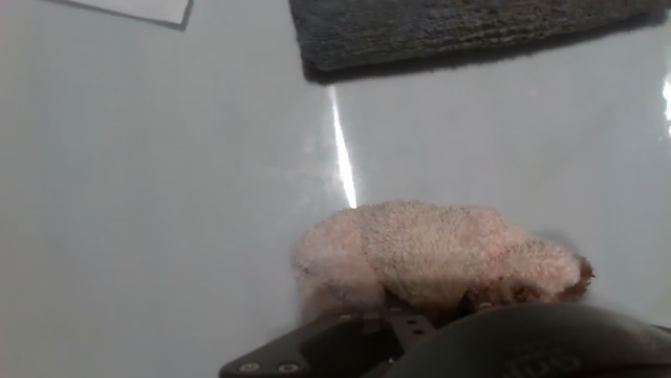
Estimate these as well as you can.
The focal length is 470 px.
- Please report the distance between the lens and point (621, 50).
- 247 millimeters
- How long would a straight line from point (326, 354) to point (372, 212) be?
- 62 millimeters
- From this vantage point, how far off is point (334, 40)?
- 209 millimeters
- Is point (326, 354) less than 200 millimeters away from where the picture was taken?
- Yes
